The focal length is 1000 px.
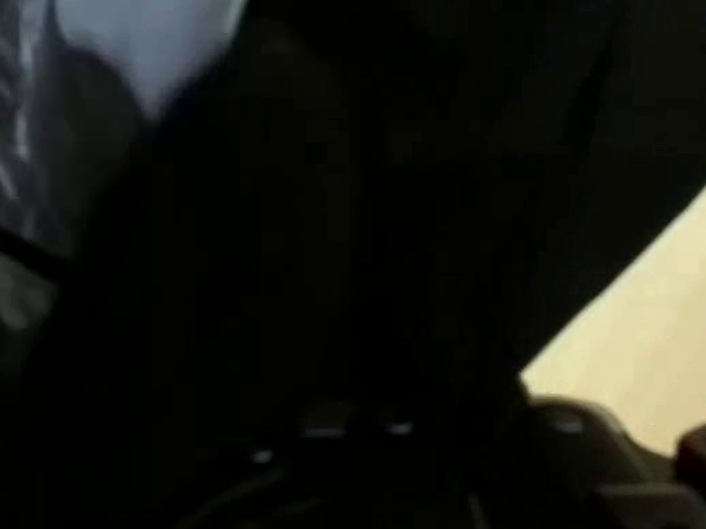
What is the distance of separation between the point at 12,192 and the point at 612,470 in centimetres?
9.1

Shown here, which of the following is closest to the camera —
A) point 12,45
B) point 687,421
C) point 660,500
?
point 660,500

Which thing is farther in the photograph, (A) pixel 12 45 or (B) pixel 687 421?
(B) pixel 687 421

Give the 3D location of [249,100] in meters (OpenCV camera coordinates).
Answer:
(-0.014, -0.022, 0.137)

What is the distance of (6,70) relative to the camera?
14.1cm

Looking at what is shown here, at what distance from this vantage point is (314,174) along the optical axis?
0.136 meters

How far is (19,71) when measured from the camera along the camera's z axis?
141 millimetres

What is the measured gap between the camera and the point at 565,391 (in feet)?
1.245

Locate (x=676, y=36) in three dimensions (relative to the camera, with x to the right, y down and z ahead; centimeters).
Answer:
(4.3, -3.1, 14.1)

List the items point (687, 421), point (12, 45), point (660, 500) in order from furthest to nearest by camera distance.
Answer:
point (687, 421) > point (12, 45) > point (660, 500)

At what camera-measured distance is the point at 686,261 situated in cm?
38.8

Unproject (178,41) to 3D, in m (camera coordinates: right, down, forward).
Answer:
(-0.024, -0.031, 0.137)

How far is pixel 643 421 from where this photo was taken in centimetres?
41.8

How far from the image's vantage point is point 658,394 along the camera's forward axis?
0.416 meters

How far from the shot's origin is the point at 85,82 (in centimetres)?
14.0

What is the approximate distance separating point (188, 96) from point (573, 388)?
0.900 feet

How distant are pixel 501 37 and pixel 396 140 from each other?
0.062 feet

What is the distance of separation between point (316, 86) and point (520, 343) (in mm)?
45

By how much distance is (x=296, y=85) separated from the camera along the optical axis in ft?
0.446

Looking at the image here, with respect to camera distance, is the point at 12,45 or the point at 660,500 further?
the point at 12,45
